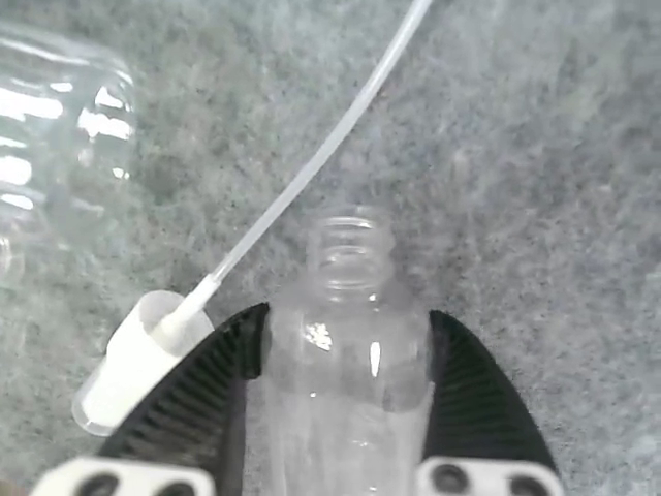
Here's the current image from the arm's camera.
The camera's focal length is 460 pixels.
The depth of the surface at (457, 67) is 11cm.
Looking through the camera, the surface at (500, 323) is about 14cm away.
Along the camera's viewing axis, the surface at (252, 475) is 16cm out.
